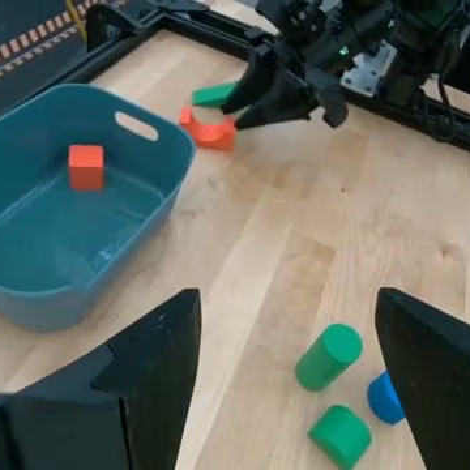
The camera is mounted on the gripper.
Prompt: Please find the distance between the red cube and the gripper's fingertips.
Response: 32.9 cm

